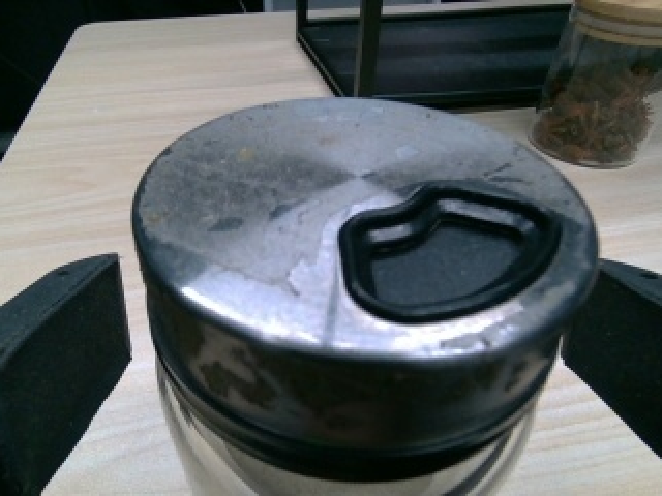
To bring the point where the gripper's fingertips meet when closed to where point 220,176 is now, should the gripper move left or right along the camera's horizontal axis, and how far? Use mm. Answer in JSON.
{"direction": "left", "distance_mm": 17}

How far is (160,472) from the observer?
0.421ft

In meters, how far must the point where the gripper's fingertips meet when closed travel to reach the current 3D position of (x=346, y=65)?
0.30

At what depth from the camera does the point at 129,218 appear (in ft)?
0.73

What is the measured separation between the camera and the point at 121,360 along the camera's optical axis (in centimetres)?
8.4

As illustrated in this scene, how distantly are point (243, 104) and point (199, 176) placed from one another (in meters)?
0.29

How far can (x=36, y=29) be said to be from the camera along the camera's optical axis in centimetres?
140.2

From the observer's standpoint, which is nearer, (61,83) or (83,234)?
(83,234)

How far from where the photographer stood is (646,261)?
0.21 m

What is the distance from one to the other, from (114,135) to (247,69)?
147 millimetres

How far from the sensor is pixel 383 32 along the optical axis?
438mm

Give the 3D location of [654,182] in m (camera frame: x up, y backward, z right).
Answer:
(0.037, -0.266, 0.184)

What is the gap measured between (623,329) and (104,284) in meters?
0.09

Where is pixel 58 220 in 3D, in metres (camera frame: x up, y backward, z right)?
(0.014, -0.219, -0.138)

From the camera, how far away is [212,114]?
0.32 meters

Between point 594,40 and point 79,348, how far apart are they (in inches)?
11.04

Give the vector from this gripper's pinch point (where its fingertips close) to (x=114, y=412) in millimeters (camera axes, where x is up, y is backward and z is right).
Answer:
(-46, -28, -73)

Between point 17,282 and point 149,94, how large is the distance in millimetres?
207

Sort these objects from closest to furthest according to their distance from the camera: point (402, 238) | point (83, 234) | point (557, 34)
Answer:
1. point (402, 238)
2. point (83, 234)
3. point (557, 34)

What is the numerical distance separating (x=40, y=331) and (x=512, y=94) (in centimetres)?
34.6

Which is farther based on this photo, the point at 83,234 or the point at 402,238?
the point at 83,234

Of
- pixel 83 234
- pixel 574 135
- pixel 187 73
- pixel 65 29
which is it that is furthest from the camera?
pixel 65 29

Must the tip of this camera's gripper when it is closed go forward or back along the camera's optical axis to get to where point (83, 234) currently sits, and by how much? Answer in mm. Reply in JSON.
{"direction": "forward", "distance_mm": 96}

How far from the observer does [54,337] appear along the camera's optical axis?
63mm

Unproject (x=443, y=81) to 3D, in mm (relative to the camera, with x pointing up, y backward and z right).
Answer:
(125, -341, 84)

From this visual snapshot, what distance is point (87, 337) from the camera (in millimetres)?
72

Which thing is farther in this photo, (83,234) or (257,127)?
(83,234)
